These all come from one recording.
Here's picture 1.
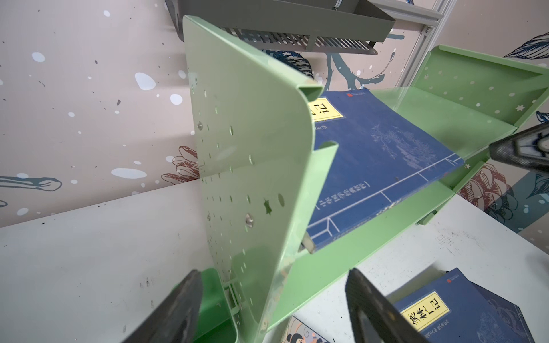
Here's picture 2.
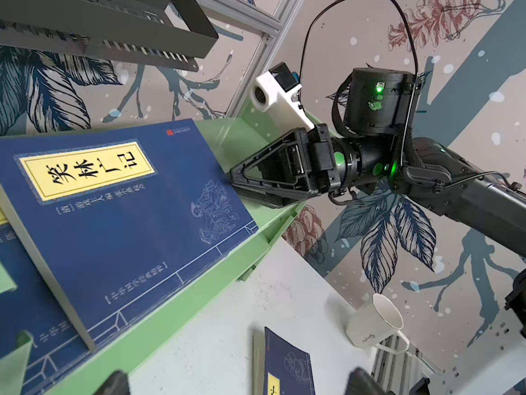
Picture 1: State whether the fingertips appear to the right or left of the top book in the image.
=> Left
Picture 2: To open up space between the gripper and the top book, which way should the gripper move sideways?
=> Right
